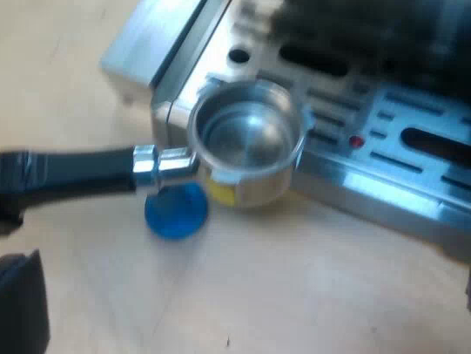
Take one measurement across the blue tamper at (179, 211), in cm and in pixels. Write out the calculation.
Real size ≈ 5.1 cm
Edge pixels: (144, 219), (207, 205)
Apparent size = sqrt((207 - 144)^2 + (219 - 205)^2) = 65 px
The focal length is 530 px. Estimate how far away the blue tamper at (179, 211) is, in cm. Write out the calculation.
Distance from the camera = focal length * real size / apparent size = 530 * 5.1 / 65 = 41.6 cm
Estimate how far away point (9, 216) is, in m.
0.284
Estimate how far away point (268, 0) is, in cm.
43.6
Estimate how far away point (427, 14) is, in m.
0.380
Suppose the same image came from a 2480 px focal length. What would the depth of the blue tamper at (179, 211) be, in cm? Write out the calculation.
Distance from the camera = focal length * real size / apparent size = 2480 * 5.1 / 65 = 194.6 cm
